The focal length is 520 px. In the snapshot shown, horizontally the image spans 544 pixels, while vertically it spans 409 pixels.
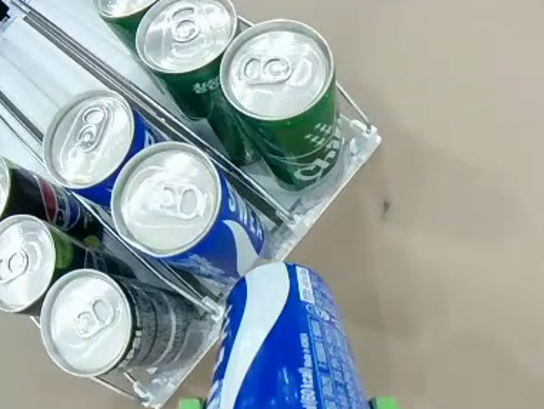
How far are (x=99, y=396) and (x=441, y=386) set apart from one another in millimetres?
249

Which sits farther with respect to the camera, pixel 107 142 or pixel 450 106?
pixel 450 106

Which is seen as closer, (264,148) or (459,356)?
(264,148)

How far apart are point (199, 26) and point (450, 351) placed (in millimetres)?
253

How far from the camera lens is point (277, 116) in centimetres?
22.6

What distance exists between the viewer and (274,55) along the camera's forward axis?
0.763 feet

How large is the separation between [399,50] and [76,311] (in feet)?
0.963

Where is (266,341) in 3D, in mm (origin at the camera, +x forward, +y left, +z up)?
(141, 2, -38)

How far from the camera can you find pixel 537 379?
0.997ft

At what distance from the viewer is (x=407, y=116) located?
36.4 cm

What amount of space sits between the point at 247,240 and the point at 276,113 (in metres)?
0.079

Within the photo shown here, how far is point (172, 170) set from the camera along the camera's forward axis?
0.744ft

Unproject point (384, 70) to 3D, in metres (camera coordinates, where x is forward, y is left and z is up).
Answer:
(0.376, -0.084, 0.102)

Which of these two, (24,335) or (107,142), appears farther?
(24,335)

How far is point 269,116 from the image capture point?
0.226 meters

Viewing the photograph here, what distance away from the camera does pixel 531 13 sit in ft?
1.211

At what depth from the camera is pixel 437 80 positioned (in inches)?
14.45

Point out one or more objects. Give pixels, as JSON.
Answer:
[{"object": "dispenser", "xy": [353, 143]}]
